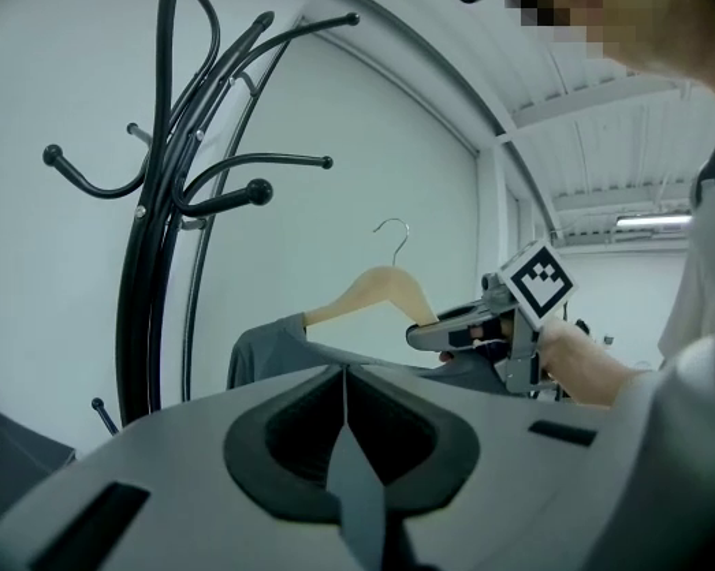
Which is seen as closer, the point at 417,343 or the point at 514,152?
the point at 417,343

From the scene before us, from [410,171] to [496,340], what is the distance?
3.281 feet

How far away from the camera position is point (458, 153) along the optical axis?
4.026 feet

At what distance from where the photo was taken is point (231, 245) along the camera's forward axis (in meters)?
0.552

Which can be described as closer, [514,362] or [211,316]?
[514,362]

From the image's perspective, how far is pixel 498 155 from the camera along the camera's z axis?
1306mm

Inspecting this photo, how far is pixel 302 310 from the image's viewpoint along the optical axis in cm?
69.0

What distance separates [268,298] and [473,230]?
4.504 ft

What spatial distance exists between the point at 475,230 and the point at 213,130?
153.7 cm

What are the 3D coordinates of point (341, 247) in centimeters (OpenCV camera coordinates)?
(-6.1, -14.0, 75.6)

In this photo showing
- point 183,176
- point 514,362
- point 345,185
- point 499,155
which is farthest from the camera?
point 499,155

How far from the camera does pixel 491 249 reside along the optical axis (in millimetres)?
1280

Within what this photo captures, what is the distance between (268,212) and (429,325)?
1.945ft

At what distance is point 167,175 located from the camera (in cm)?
14.2

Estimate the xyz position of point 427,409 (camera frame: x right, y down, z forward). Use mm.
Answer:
(25, 44, 67)

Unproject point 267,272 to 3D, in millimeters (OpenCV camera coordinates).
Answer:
(-286, -39, 617)

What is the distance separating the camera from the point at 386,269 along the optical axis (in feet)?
0.852

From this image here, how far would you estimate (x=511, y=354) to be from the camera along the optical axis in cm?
18.3

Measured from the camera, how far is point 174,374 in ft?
1.388

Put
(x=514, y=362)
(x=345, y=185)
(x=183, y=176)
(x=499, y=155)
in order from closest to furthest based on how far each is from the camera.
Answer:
1. (x=183, y=176)
2. (x=514, y=362)
3. (x=345, y=185)
4. (x=499, y=155)

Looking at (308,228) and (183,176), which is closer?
(183,176)

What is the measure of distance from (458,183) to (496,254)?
1.773 feet

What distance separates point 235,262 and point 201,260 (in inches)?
4.05
